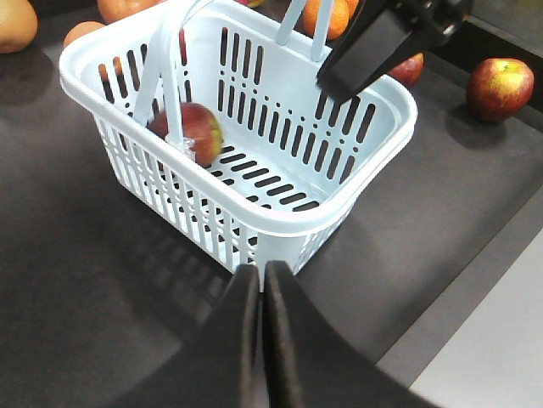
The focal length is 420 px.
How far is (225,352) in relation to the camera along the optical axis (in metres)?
0.073

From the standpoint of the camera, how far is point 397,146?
0.323 m

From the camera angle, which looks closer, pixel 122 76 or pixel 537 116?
pixel 122 76

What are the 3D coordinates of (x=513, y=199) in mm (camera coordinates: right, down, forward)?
(295, 14, 494)

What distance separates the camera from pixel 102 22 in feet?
2.209

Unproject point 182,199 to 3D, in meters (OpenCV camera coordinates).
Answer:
(-0.064, 0.010, 0.340)

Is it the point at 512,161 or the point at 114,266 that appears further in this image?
the point at 512,161

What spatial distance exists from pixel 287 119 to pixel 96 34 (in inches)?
8.08

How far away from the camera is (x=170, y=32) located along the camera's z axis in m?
0.241

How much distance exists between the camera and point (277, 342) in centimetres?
8.1

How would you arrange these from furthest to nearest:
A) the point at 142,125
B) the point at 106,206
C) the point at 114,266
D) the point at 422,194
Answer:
the point at 422,194, the point at 106,206, the point at 114,266, the point at 142,125

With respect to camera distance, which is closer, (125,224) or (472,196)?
(125,224)

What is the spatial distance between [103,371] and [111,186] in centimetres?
19.6

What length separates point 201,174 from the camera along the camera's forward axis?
27.8cm

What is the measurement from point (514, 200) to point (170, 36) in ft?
1.447

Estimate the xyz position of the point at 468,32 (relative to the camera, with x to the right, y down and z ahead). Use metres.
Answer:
(0.315, -0.235, 0.640)

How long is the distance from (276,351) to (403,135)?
27.5 centimetres

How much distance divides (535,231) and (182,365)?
39.9 centimetres

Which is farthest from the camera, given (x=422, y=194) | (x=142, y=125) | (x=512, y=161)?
(x=512, y=161)

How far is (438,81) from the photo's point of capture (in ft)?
2.115

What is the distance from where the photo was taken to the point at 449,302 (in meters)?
0.322

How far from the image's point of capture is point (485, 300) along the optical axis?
1.195 ft

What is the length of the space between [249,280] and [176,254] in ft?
1.045
